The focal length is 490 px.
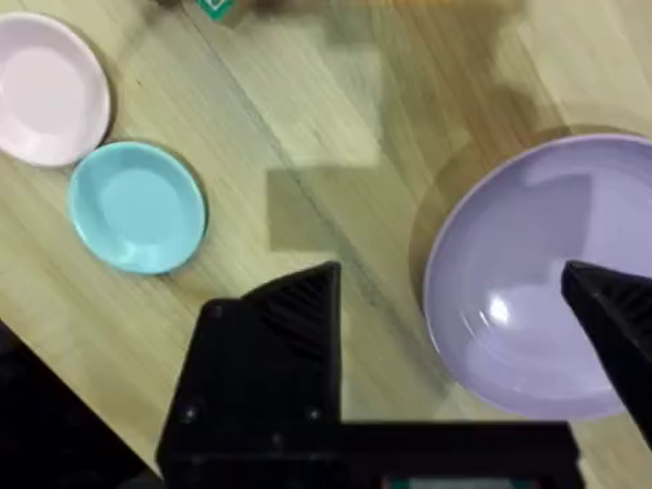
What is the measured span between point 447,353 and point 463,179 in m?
0.106

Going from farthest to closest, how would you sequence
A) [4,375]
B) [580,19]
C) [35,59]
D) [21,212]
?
[4,375] > [21,212] > [35,59] > [580,19]

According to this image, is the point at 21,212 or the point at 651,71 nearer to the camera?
the point at 651,71

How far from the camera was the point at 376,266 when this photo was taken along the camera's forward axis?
309 mm

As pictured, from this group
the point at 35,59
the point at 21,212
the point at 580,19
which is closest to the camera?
the point at 580,19

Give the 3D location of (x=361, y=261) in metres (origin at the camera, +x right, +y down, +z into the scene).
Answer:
(0.023, 0.011, 0.309)

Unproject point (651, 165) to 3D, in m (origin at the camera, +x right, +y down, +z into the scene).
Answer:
(0.179, -0.044, 0.267)

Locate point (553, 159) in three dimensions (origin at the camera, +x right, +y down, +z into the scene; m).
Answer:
(0.127, -0.047, 0.274)

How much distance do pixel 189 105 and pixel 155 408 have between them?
0.206 metres

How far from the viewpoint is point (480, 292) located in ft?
1.014

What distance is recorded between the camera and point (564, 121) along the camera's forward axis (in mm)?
279

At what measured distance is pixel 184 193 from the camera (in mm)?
296

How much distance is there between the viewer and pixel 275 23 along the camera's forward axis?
0.276 metres

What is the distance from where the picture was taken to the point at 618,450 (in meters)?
0.331

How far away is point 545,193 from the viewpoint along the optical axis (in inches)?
11.31

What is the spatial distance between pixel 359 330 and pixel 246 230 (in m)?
0.097

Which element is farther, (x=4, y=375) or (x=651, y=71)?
(x=4, y=375)

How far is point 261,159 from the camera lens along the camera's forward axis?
297 mm

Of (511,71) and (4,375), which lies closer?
(511,71)

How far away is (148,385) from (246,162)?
16.9 centimetres

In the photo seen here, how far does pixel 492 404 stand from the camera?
310 millimetres

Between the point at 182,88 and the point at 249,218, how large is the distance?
0.083 metres

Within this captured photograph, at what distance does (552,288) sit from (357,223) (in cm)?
12.8
